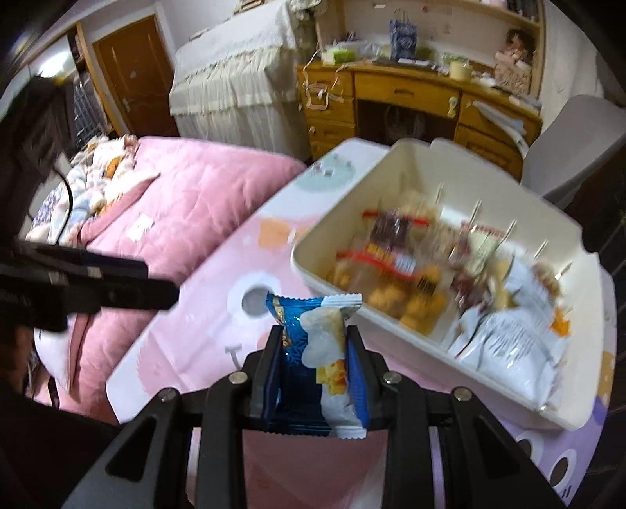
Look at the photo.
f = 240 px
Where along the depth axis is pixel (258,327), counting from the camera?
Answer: about 257 millimetres
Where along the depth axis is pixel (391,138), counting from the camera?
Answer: about 1250 millimetres
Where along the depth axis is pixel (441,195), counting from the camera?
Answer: about 302 millimetres
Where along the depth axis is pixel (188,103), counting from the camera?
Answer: about 1471 millimetres
